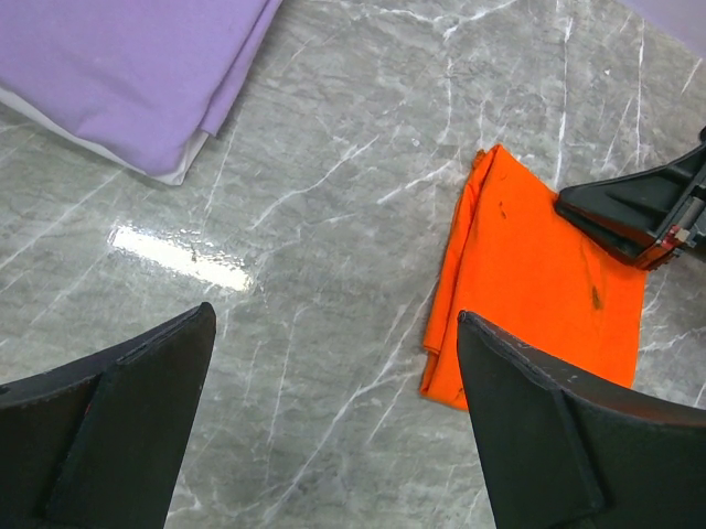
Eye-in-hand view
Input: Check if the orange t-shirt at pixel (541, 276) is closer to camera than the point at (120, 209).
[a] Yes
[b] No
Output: [b] No
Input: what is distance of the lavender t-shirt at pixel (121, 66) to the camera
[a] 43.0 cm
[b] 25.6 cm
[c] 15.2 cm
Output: [b] 25.6 cm
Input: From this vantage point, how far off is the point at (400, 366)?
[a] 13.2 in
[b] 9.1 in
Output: [a] 13.2 in
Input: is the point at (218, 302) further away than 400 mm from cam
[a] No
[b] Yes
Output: [a] No
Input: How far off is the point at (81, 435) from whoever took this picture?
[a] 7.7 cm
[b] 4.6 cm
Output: [a] 7.7 cm
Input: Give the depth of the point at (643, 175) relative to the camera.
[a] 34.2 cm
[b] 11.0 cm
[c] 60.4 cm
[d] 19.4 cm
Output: [a] 34.2 cm
